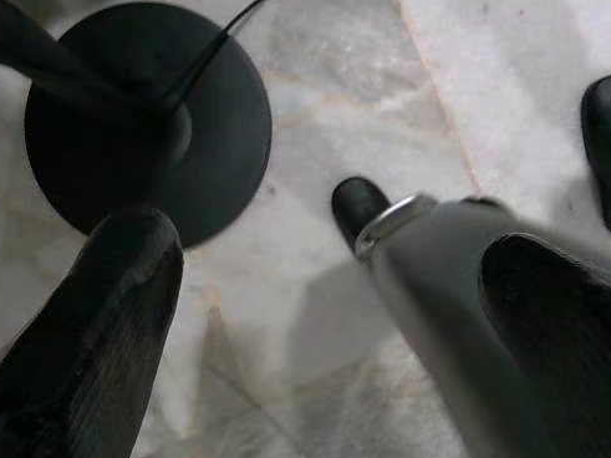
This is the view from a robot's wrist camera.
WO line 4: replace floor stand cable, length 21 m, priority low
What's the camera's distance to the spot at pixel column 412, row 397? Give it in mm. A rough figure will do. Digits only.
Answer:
625
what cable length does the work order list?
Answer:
21 m
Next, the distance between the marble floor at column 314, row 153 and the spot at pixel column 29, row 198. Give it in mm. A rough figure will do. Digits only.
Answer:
351
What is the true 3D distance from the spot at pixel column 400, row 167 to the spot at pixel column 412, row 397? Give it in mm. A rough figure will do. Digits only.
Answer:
284
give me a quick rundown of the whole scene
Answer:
The camera looks down at a pale marble-look floor with two dark gripper fingers coming in from the bottom. A round black base with a post and a thin cable sits at upper left, and a gray elongated object with a shiny metal band and a black tip is at right of center. Part of another black object shows at the right edge.
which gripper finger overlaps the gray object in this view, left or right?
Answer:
the right one
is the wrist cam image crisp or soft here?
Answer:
It's fairly soft, with blur and little detail in the dark areas.
